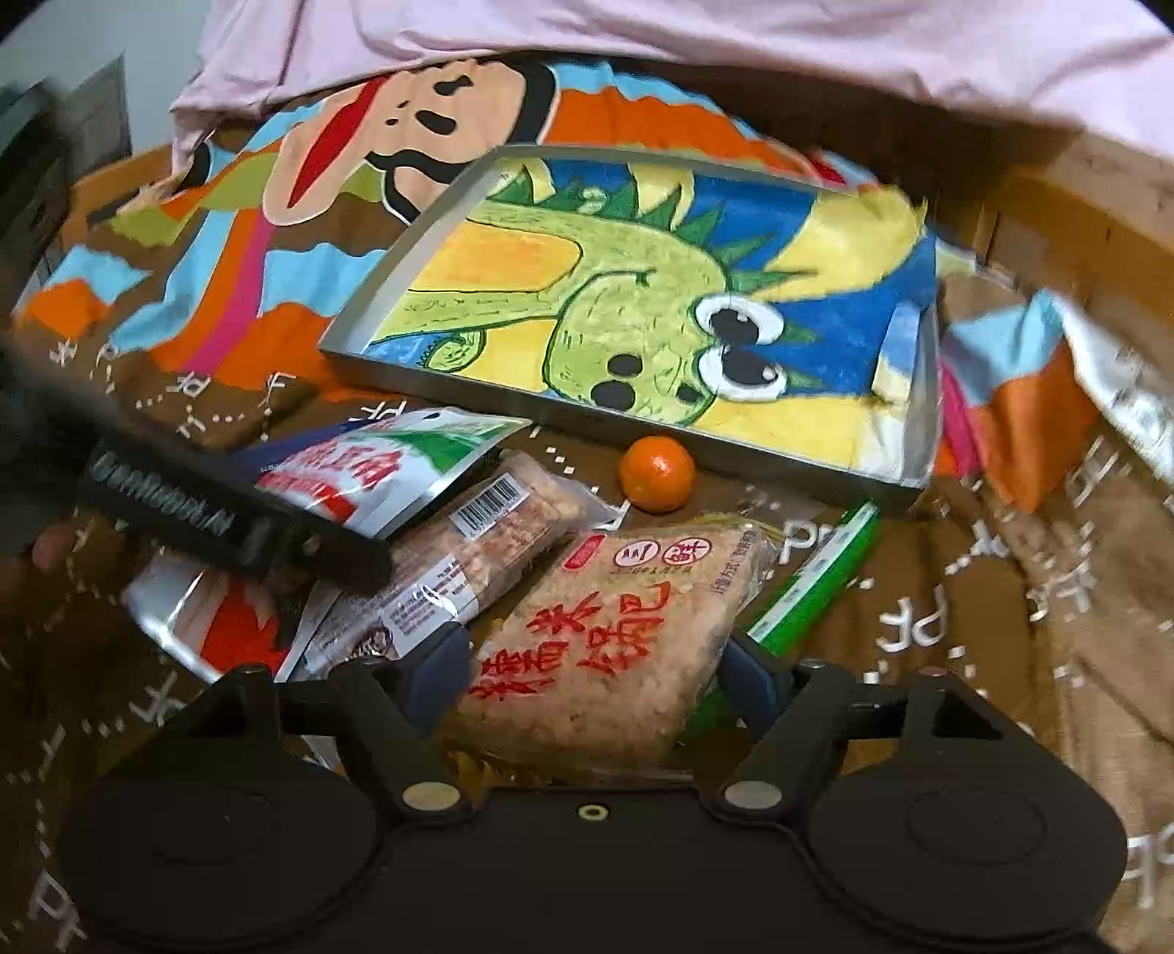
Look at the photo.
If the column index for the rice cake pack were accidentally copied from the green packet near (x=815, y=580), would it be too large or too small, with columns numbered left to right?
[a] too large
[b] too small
a

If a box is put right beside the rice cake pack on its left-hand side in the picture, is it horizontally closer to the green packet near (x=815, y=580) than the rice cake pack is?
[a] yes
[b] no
b

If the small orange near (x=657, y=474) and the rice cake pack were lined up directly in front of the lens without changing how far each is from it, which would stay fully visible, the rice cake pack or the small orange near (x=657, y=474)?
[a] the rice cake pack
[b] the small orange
a

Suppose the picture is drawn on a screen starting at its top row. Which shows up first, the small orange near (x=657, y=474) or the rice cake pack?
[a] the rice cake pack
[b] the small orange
b

